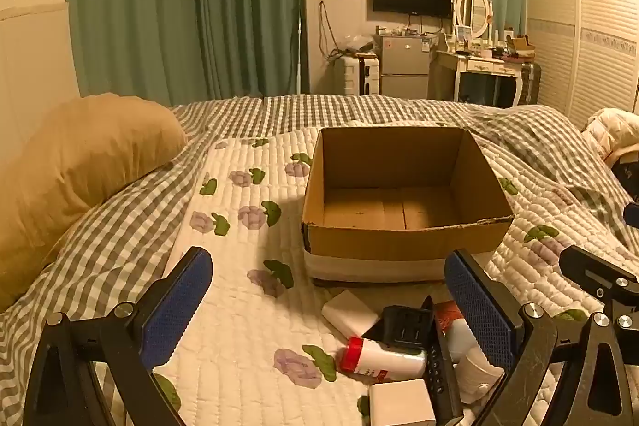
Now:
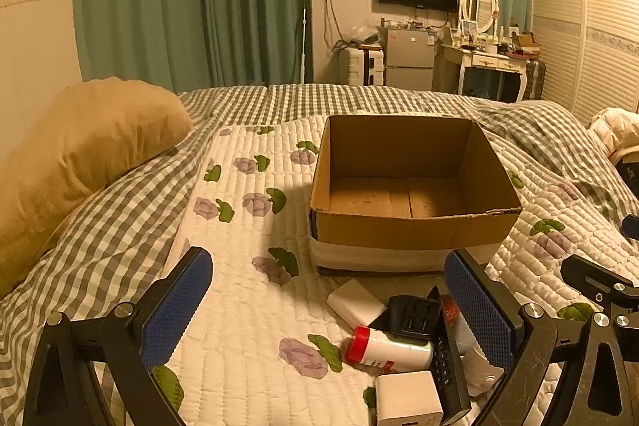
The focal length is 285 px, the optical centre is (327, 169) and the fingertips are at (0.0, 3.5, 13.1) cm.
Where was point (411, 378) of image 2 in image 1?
[404, 387]
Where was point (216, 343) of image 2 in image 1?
[211, 355]
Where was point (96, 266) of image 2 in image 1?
[95, 280]
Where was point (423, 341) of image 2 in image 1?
[416, 350]
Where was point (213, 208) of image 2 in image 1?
[209, 221]
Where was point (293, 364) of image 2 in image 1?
[287, 374]
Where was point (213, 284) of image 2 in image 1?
[209, 292]
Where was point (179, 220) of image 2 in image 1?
[175, 235]
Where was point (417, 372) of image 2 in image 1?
[410, 381]
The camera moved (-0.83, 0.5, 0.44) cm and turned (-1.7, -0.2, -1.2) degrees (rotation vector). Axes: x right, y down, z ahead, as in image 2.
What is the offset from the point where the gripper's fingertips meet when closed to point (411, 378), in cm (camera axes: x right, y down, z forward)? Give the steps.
Same point in image 1: (404, 387)
Lens distortion: too large to triangulate
Depth by eye ≈ 18.2 cm
Right of the camera ≈ 7.0 cm
Down from the camera ≈ 17.4 cm
Offset = (right, down, depth) − fingertips = (7.0, 17.4, 18.2) − (0.0, 3.5, 13.1) = (7.0, 13.9, 5.1) cm
If I closed now, would that point be between the fingertips? no
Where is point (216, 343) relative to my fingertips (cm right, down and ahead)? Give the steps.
Same point in image 1: (211, 355)
Lens distortion: too large to triangulate
Depth by eye ≈ 16.8 cm
Right of the camera ≈ -8.1 cm
Down from the camera ≈ 12.7 cm
Offset = (right, down, depth) − fingertips = (-8.1, 12.7, 16.8) − (0.0, 3.5, 13.1) = (-8.1, 9.2, 3.7) cm
If I closed now, would that point be between the fingertips? no
